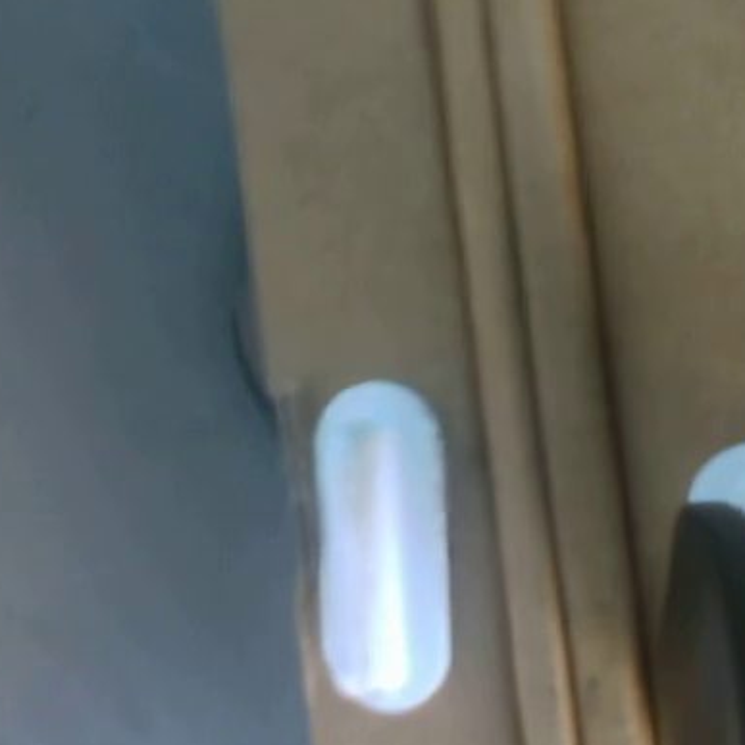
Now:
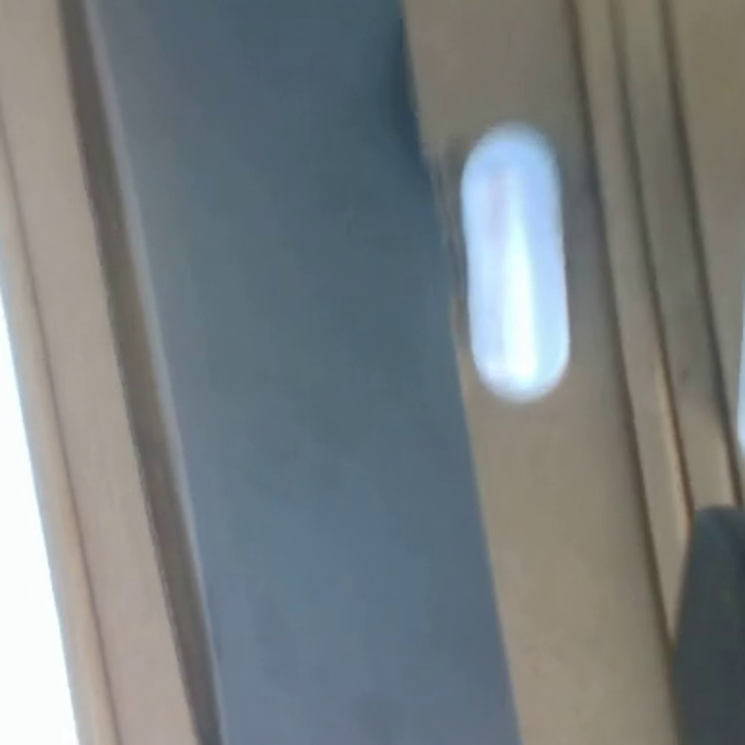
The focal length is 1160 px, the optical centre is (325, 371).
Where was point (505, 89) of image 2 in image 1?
[376, 326]
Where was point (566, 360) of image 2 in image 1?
[445, 670]
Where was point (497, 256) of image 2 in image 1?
[361, 538]
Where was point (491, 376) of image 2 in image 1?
[347, 683]
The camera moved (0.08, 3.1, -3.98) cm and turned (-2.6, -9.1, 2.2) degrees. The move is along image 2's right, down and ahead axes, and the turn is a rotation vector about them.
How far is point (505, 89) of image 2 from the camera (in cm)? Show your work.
In image 1: (376, 326)
Lens distortion: small
Corrected for the turn = (376, 326) rotated by (2.6, 9.1, -2.2) degrees = (561, 266)
Parallax in y = 266 - 89 = 177 px
Pixels from centre = 266 - 371 = -105 px
Depth = (focal length * move down - pixels from centre * move ahead) / parallax = (1160 * 3.1 - (-105) * (-3.98)) / 177 = (3596 - 417.9) / 177 = 3178.1 / 177 = 18.0 cm
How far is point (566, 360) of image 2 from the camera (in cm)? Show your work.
In image 1: (445, 670)
Lens distortion: small
Corrected for the turn = (445, 670) rotated by (2.6, 9.1, -2.2) degrees = (644, 614)
Parallax in y = 614 - 360 = 254 px
Pixels from centre = 614 - 371 = 243 px
Depth = (focal length * move down - pixels from centre * move ahead) / parallax = (1160 * 3.1 - 243 * (-3.98)) / 254 = (3596 - (-967.14)) / 254 = 4563.14 / 254 = 18.0 cm
